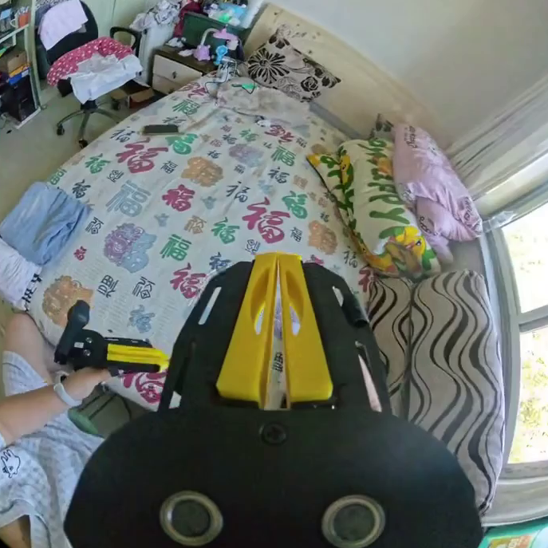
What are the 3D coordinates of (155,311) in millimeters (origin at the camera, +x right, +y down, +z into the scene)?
(-382, 125, 665)

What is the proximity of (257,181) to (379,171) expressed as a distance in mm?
690

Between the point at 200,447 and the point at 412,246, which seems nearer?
the point at 200,447

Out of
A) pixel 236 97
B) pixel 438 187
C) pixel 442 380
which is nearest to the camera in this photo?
pixel 442 380

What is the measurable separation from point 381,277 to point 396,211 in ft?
1.255

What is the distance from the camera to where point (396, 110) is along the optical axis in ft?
4.501

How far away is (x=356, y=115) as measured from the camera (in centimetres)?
152.8

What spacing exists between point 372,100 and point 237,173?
1418 millimetres

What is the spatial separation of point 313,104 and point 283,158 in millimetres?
911

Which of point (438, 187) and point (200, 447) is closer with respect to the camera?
point (200, 447)

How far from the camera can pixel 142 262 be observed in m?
0.694

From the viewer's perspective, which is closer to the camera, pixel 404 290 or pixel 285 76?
pixel 404 290

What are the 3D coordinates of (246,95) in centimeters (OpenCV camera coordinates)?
(-18.9, -120.4, 121.7)

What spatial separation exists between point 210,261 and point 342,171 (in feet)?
3.127

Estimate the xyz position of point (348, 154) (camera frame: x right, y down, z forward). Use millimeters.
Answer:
(458, -723, 1198)

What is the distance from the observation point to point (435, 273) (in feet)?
3.343

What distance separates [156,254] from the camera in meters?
0.724

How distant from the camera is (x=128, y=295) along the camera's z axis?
0.640 meters

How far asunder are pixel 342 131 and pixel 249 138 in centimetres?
103.0

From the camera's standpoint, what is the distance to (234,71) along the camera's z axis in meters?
1.232

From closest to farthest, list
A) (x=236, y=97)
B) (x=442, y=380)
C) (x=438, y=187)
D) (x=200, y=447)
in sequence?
1. (x=200, y=447)
2. (x=442, y=380)
3. (x=438, y=187)
4. (x=236, y=97)

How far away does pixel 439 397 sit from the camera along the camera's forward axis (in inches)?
21.91

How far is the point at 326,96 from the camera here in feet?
4.892
